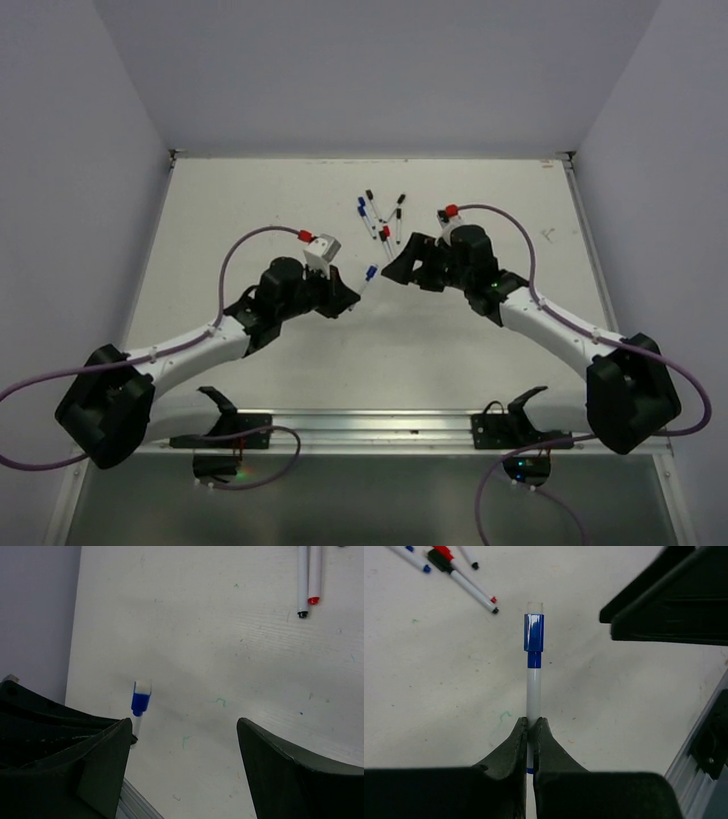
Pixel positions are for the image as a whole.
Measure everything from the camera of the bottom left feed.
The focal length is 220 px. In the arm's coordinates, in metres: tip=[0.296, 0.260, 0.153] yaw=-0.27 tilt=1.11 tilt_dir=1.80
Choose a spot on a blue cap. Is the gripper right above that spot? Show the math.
Blue cap: at (140, 701)
Where the gripper would land: (271, 704)
Gap right in the picture ≈ -0.035 m
Gap up in the picture ≈ 0.008 m
Picture right, in the arm's axes = (cos(yaw), sin(yaw)) = (cos(-0.27), sin(-0.27)) = (0.964, -0.267)
Picture up, in the arm's axes = (-sin(yaw), cos(yaw)) = (0.267, 0.964)
Move = gap right · picture right + gap up · picture up = -0.035 · (0.964, -0.267) + 0.008 · (0.267, 0.964) = (-0.032, 0.017) m
New position = tip + move = (0.296, 0.260) + (-0.032, 0.017) = (0.264, 0.277) m
Distance to move = √((-0.032)² + 0.017²) = 0.036 m
Lined up (within 0.02 m)? 0.036 ≥ 0.02, so no
